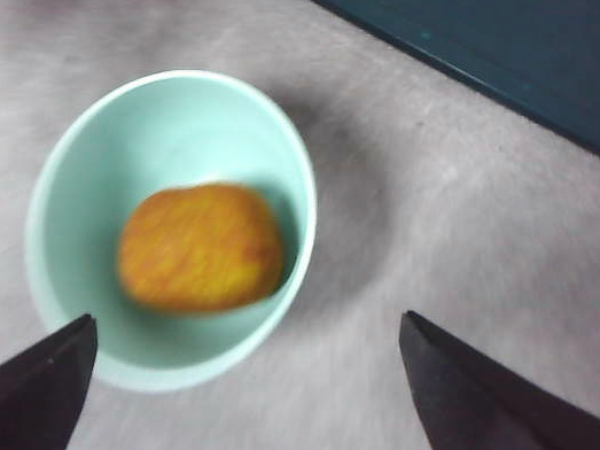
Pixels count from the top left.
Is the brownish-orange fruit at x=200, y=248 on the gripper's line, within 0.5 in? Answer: No.
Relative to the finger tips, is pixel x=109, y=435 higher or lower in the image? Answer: In the image, pixel x=109, y=435 appears lower than the finger tips.
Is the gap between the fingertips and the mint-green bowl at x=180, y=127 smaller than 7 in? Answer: Yes.
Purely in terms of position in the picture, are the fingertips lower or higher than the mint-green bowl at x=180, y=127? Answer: The fingertips are lower in the picture.
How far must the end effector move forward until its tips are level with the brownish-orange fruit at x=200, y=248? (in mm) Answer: About 81 mm, forward only.
